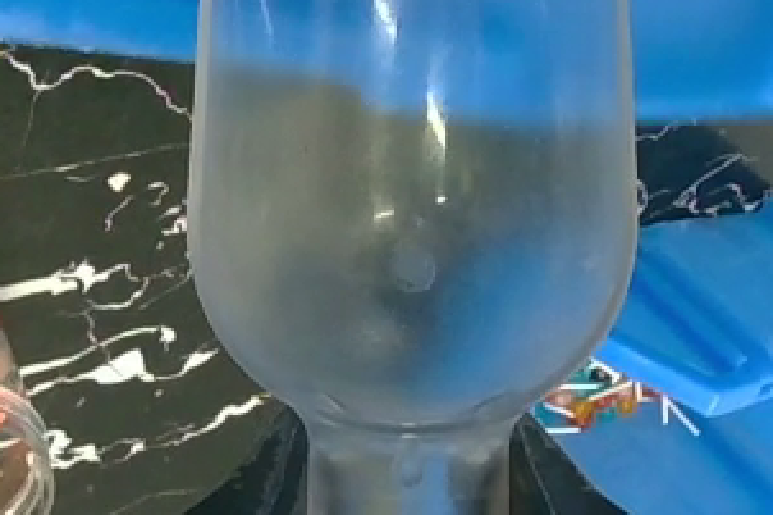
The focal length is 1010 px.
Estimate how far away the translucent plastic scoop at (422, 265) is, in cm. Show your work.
Real size ≈ 5.8 cm
Edges: (195, 265), (630, 265)
Apparent size = 630 - 195 = 435 px
Distance from the camera = focal length * real size / apparent size = 1010 * 5.8 / 435 = 13.5 cm
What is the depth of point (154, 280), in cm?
33.5
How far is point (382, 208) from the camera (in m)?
0.12
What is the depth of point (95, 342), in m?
0.34
